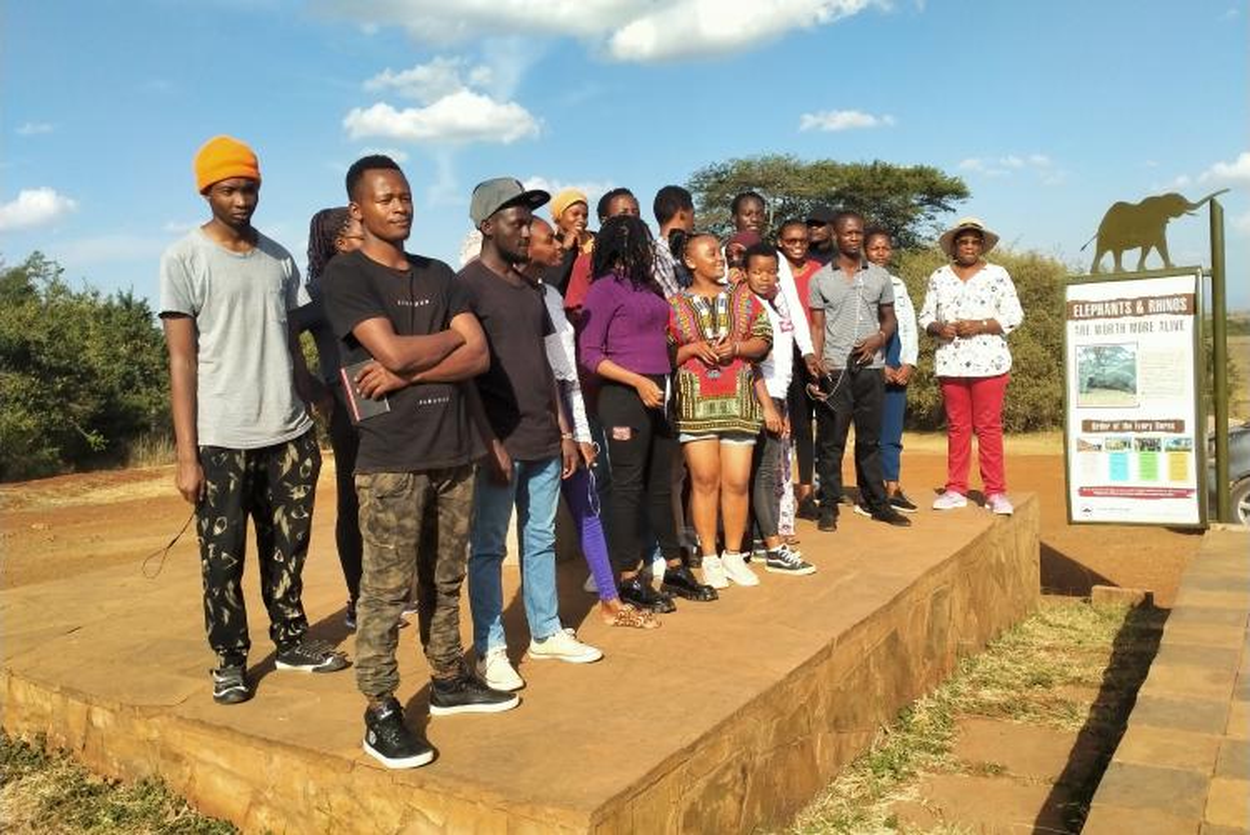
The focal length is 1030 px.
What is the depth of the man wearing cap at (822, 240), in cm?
639.5
